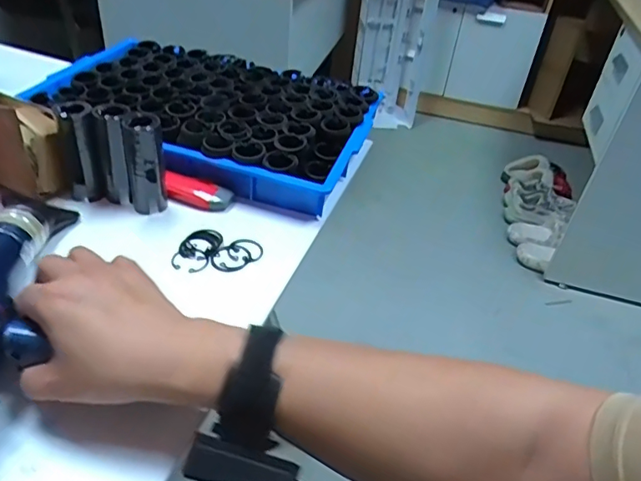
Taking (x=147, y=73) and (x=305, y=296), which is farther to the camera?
(x=305, y=296)

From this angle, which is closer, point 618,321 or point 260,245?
point 260,245

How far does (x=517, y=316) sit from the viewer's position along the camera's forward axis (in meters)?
1.581

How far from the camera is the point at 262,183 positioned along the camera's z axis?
0.577 metres

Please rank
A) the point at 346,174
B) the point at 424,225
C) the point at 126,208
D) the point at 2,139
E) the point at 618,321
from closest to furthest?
the point at 2,139 < the point at 126,208 < the point at 346,174 < the point at 618,321 < the point at 424,225

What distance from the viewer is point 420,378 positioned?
1.097 feet

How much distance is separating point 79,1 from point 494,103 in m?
1.800

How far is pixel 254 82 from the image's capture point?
2.382 feet

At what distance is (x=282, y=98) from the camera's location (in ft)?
2.278

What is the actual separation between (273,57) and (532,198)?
3.371ft

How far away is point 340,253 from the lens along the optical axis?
161.2 cm

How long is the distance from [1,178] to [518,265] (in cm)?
149.0

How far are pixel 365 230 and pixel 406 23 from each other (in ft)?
3.147

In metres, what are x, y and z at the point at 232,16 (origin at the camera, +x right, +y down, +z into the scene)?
(-0.221, -0.562, 1.334)

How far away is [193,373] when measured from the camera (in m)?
0.325

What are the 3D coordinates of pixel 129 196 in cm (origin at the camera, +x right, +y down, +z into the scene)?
(-20.7, -4.7, 57.5)

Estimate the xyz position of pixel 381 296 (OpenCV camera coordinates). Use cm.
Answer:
(18.9, 17.3, 165.4)

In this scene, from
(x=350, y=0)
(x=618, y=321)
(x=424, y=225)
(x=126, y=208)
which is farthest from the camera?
(x=350, y=0)

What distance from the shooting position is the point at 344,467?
335mm

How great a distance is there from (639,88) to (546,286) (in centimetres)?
64.0

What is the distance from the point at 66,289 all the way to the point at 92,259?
0.051 m

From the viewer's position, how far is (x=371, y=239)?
5.583 feet

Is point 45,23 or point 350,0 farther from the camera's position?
point 350,0
